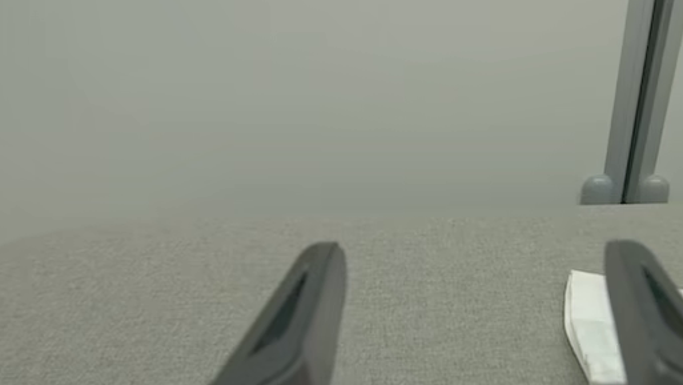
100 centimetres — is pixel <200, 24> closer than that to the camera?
yes
